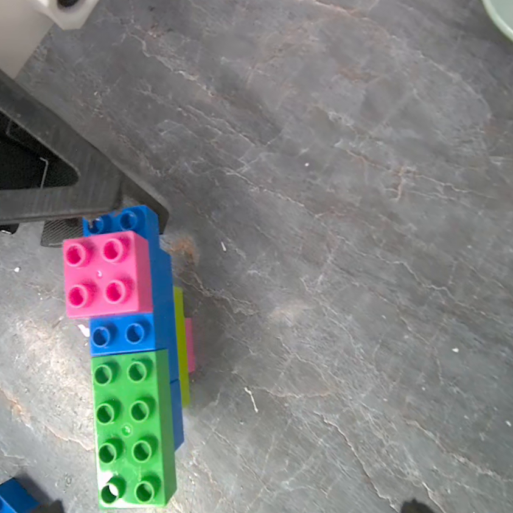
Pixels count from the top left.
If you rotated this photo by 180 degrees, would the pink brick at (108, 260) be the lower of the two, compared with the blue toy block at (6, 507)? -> yes
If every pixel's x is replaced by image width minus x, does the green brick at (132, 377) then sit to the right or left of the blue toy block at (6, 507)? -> left
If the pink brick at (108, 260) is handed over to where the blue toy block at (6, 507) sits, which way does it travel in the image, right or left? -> left
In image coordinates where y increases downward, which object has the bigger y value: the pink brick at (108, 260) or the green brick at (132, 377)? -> the green brick
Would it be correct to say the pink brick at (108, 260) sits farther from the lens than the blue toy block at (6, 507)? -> no
